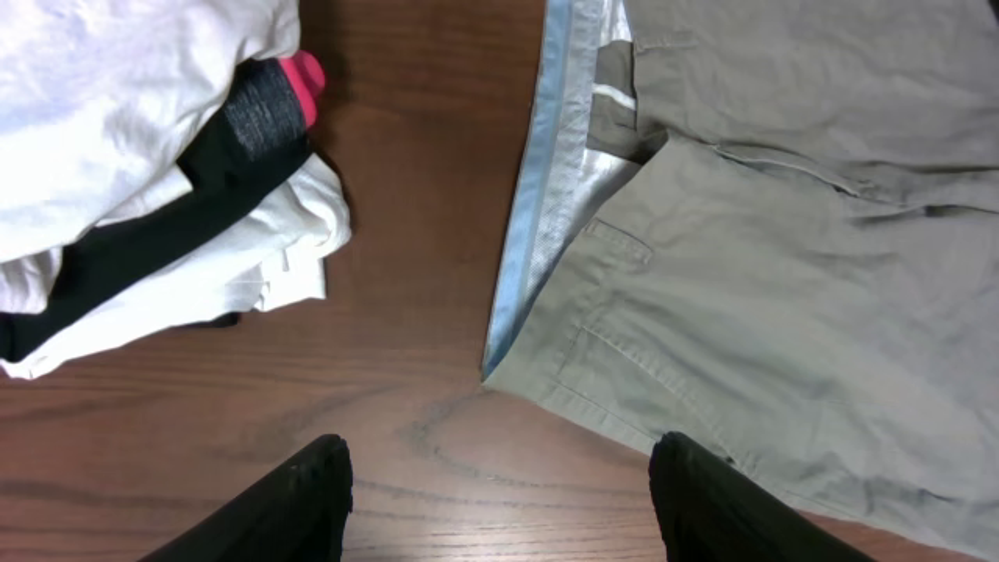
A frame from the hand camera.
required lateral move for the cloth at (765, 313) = right
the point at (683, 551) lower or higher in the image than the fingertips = lower
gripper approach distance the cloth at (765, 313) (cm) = 24.8
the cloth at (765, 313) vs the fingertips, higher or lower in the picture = higher
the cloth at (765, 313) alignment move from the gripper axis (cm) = right by 18.9 / down by 11.0
